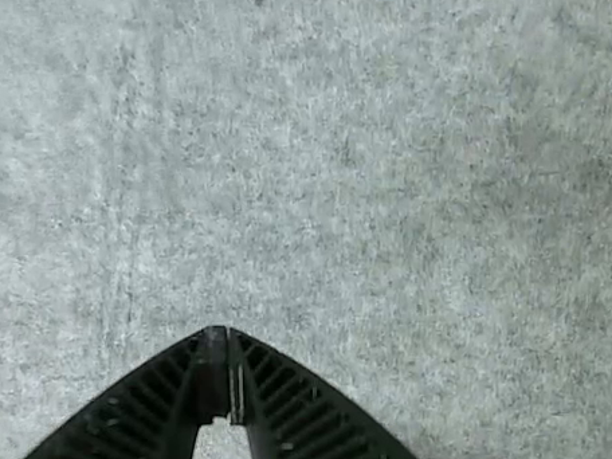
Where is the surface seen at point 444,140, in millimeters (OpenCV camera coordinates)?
(54, -35, 247)

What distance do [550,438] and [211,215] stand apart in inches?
6.35

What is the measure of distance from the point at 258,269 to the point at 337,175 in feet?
0.161

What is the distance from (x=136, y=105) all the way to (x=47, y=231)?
2.49 inches

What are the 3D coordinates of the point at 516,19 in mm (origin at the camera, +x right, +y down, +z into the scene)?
(80, -80, 245)

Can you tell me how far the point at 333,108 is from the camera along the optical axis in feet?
0.804

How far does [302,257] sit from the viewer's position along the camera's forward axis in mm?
246

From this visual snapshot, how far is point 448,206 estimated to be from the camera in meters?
0.247

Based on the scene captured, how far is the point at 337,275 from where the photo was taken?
246 mm

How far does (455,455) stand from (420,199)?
0.103m

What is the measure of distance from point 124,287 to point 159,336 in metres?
0.025

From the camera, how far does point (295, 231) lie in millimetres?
246

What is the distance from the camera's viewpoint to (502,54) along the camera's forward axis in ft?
0.805

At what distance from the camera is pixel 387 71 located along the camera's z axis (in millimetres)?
245

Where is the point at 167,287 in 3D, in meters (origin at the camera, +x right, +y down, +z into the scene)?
(-0.057, 0.024, 0.245)

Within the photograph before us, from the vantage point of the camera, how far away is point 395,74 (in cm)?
24.5

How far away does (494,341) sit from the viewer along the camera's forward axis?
0.248m

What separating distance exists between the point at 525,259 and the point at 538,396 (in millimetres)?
55
